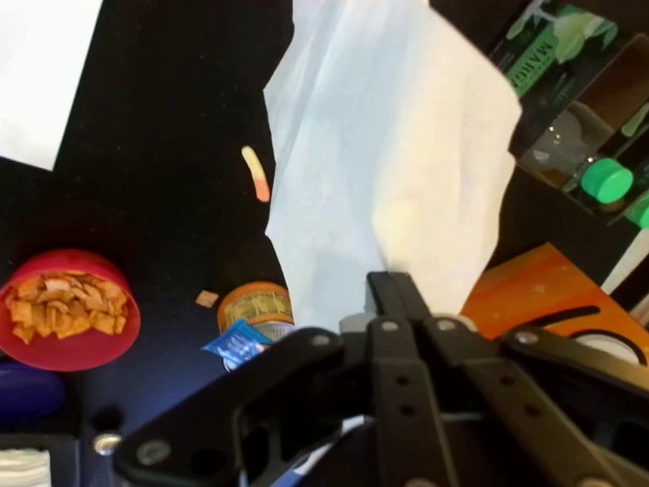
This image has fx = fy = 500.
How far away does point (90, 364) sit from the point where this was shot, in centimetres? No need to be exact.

46

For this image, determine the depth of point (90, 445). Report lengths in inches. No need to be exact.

24

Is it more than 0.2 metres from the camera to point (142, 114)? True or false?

True.

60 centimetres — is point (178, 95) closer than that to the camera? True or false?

True.

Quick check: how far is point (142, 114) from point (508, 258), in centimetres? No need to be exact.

45

